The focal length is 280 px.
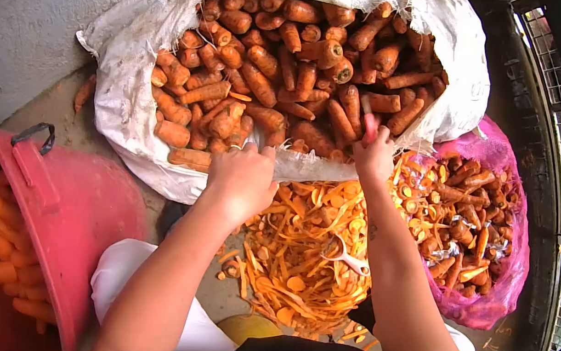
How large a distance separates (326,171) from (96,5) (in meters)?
0.680

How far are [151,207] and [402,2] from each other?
0.811m

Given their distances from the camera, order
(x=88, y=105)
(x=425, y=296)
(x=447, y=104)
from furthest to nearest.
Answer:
(x=88, y=105) > (x=447, y=104) > (x=425, y=296)

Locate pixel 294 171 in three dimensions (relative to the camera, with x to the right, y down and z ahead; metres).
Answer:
(0.033, -0.009, 0.640)

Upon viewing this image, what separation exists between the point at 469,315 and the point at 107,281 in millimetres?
1028

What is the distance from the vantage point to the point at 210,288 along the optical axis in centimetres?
75.5

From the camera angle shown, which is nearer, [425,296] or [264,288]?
[425,296]

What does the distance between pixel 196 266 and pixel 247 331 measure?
518 mm

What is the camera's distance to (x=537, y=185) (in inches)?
41.71

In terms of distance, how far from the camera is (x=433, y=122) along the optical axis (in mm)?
603

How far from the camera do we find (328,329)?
2.617ft

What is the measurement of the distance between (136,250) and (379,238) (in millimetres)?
347

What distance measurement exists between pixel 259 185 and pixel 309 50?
414mm

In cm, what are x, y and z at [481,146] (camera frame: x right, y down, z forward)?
(62.8, -9.6, 71.6)

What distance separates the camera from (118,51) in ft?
1.701

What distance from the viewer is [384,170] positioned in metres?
0.526

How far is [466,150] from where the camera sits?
0.717 metres

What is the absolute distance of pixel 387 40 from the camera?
598 millimetres

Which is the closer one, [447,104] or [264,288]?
[447,104]

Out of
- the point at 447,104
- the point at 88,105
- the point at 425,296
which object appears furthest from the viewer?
the point at 88,105

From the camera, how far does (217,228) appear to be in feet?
0.864

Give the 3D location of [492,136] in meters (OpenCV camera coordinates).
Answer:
(0.685, -0.132, 0.714)

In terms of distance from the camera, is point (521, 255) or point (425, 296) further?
point (521, 255)
